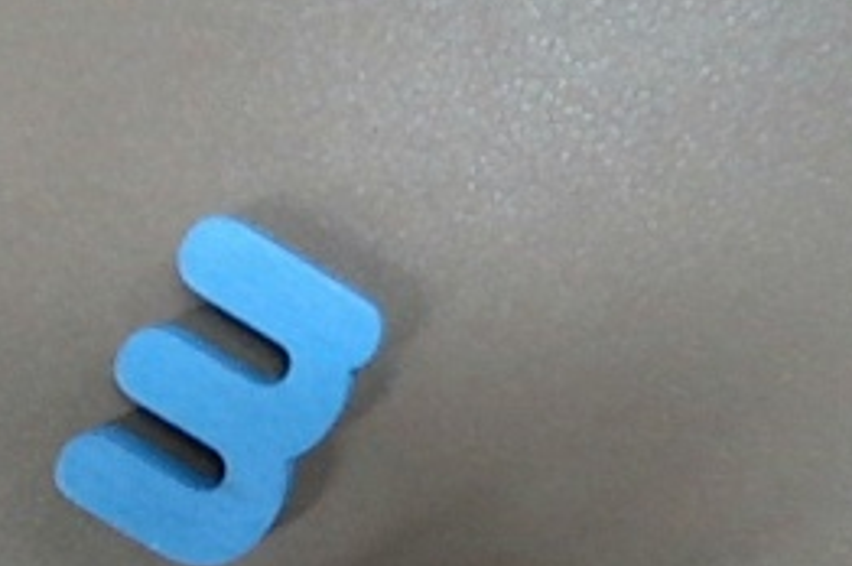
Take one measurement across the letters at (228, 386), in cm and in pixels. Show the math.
Physical span ~ 3.6 cm
Opposite edges: (137, 542), (303, 259)
Span in the image = sqrt((303 - 137)**2 + (542 - 259)**2) = 328 px
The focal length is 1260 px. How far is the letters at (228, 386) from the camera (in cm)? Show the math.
Distance = focal length * physical span / span in the image = 1260 * 3.6 / 328 = 13.8 cm
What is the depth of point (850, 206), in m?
0.14
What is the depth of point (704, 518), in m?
0.15
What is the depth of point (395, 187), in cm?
14.2
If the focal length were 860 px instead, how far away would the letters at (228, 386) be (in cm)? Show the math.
Distance = focal length * physical span / span in the image = 860 * 3.6 / 328 = 9.4 cm
